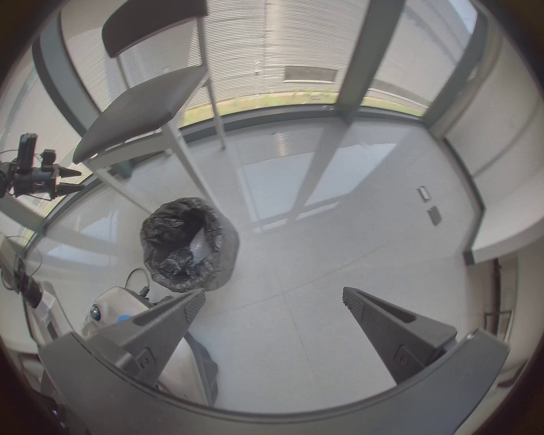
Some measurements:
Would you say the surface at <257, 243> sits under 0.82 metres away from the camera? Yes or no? Yes.
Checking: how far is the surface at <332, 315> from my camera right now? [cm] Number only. 48.1
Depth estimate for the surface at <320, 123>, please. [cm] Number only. 85.8
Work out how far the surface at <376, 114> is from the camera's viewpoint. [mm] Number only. 938
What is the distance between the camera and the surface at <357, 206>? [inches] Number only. 25.7
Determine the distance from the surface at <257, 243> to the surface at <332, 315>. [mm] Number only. 418
